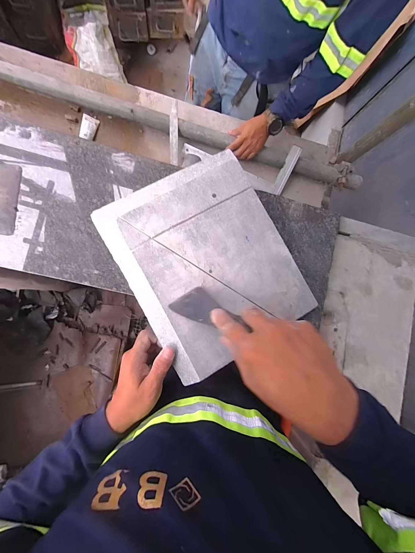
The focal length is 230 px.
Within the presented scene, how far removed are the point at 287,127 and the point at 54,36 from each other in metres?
1.577

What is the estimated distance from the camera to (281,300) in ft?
1.131

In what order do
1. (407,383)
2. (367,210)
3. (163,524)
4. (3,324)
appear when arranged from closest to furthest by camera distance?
(163,524) < (407,383) < (367,210) < (3,324)

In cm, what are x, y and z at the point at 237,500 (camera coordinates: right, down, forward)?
(2.6, 19.9, 20.6)

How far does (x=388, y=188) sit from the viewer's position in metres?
0.950

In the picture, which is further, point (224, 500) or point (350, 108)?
point (350, 108)

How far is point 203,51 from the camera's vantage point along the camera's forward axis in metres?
0.771

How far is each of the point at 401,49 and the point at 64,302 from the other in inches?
80.55

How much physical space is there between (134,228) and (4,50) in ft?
3.158

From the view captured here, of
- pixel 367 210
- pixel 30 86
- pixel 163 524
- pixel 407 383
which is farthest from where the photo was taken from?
pixel 367 210

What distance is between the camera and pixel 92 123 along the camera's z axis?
2.398ft

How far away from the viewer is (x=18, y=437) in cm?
122.5

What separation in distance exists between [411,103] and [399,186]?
421 mm

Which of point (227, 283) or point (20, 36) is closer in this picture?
point (227, 283)

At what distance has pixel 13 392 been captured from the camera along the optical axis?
1237 millimetres

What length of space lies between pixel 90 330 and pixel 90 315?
3.34 inches

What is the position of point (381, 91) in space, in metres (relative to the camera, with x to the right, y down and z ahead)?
(0.827, -0.881, 1.106)

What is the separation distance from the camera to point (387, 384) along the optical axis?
16.18 inches

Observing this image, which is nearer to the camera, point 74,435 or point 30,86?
point 74,435

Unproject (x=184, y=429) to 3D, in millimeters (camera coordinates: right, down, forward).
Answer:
(-28, 184, 280)

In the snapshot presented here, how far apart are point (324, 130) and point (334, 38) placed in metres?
1.073

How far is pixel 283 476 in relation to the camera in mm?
238

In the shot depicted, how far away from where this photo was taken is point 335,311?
403mm
